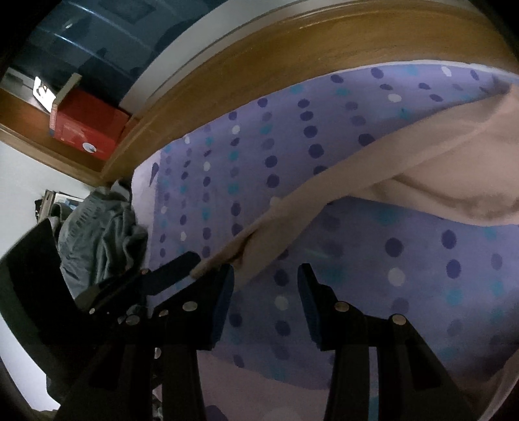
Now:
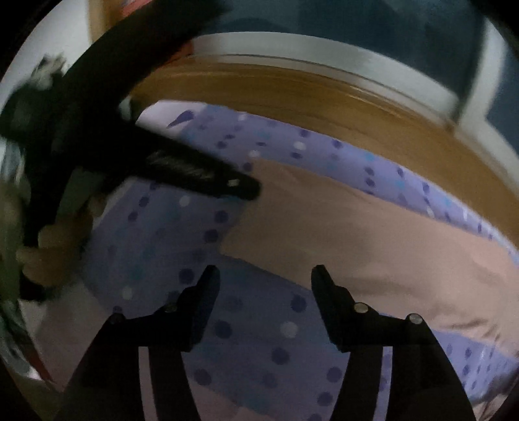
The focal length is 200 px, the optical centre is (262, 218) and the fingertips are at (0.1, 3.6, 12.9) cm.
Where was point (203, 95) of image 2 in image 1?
[160, 139]
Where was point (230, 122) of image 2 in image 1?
[182, 150]
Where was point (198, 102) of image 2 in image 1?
[156, 151]
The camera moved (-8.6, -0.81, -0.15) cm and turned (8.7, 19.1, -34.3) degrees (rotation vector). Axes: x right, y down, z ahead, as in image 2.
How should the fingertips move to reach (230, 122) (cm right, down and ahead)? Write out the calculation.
Same point in image 1: (182, 150)
Lens distortion: large, but it mostly cancels out here
Without the rotation = (182, 150) rotated by (-8.7, -19.1, 34.3) degrees = (156, 116)
Parallax in x = 156 - 230 = -74 px
Pixels from centre = 156 - 262 = -106 px
Depth = (focal length × move right - pixels from centre × move ahead) / parallax = (200 × (-8.6) - (-106) × (-0.15)) / (-74) = (-1720 - 15.9) / (-74) = -1735.9 / (-74) = 23.5 cm
Right of the camera ≈ -4.1 cm
Down from the camera ≈ -12.4 cm
Offset = (right, down, depth) - fingertips = (-4.1, -12.4, 23.5) - (0.1, 3.6, 12.9) = (-4.2, -16.0, 10.6) cm
Between the fingers? no
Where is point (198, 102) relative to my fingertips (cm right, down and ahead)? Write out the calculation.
Same point in image 1: (156, 151)
Lens distortion: large, but it mostly cancels out here
Without the rotation = (156, 151) rotated by (-8.7, -19.1, 34.3) degrees = (128, 96)
Parallax in x = 128 - 198 = -70 px
Pixels from centre = 128 - 262 = -134 px
Depth = (focal length × move right - pixels from centre × move ahead) / parallax = (200 × (-8.6) - (-134) × (-0.15)) / (-70) = (-1720 - 20.1) / (-70) = -1740.1 / (-70) = 24.9 cm
Right of the camera ≈ -9.4 cm
Down from the camera ≈ -17.2 cm
Offset = (right, down, depth) - fingertips = (-9.4, -17.2, 24.9) - (0.1, 3.6, 12.9) = (-9.5, -20.8, 12.0) cm
Between the fingers? no
